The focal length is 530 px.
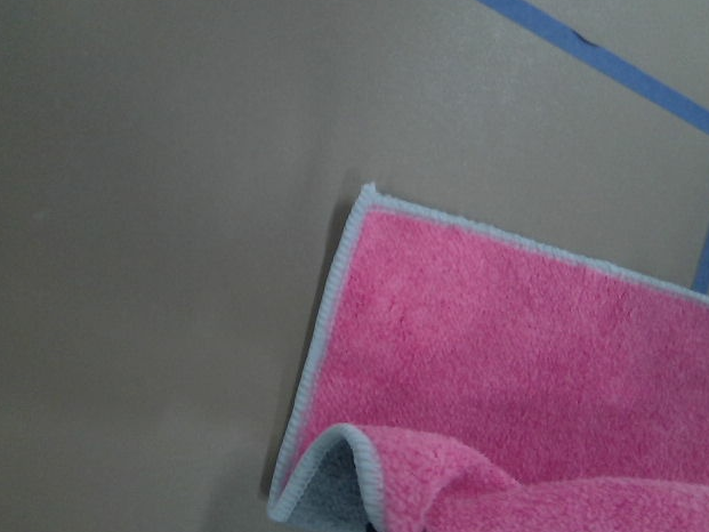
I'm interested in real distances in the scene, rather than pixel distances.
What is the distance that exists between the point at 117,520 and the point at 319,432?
73 mm

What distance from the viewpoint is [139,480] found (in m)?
0.180

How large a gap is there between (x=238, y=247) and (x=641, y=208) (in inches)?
6.92

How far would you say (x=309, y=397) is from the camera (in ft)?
0.636

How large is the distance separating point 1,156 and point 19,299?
0.148 ft

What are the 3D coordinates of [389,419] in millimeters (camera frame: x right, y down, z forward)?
(13, 58, 201)

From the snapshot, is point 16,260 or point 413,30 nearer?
point 16,260

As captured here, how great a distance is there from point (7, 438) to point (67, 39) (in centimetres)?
12.9

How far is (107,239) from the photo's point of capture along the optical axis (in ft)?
0.575

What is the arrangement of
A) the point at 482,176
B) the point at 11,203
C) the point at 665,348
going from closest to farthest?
the point at 11,203
the point at 482,176
the point at 665,348

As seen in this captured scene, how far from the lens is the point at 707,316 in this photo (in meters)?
0.242

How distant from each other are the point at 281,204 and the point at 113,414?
9.1 cm

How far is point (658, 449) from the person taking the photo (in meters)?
0.236

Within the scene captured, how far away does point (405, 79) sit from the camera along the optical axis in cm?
20.2

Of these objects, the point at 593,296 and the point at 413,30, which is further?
the point at 593,296

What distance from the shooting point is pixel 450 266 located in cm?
20.5

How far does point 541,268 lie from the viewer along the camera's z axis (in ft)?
0.715

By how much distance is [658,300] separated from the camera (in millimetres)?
235

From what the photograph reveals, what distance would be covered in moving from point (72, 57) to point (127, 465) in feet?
0.443

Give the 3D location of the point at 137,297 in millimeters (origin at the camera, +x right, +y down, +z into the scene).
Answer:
(-73, 11, 178)

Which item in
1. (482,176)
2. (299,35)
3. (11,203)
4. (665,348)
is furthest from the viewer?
(665,348)

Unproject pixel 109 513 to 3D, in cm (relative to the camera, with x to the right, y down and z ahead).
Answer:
(-8.2, 8.3, 17.7)

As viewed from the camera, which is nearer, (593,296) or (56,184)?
(56,184)
